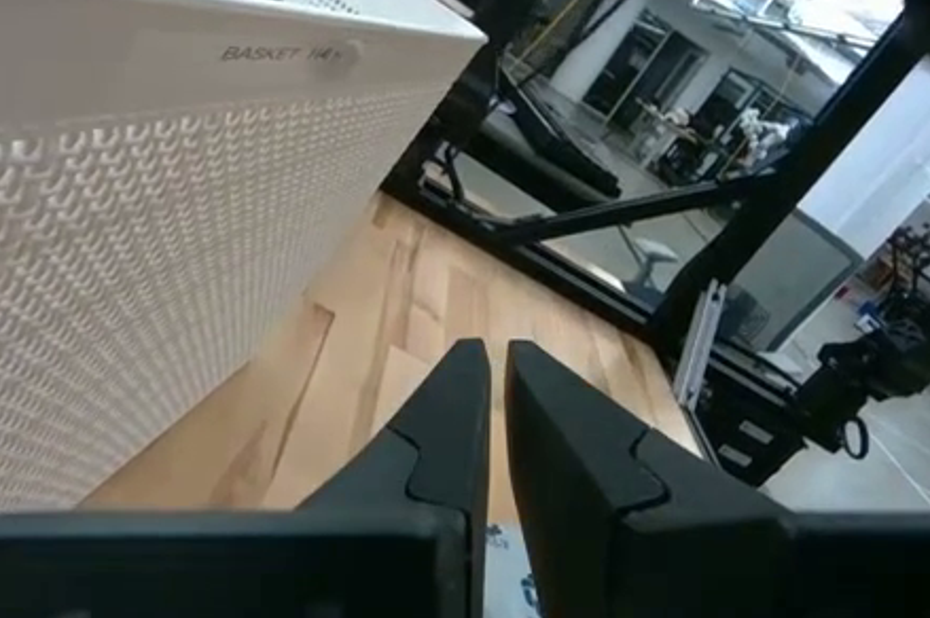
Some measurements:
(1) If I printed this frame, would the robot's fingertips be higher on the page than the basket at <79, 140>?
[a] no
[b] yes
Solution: a
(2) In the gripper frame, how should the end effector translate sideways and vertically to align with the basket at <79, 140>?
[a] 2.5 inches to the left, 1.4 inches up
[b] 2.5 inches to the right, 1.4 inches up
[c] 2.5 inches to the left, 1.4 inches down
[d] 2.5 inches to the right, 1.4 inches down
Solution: a
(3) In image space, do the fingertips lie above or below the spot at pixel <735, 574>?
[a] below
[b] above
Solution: b
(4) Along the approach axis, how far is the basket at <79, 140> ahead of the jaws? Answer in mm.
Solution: 7 millimetres
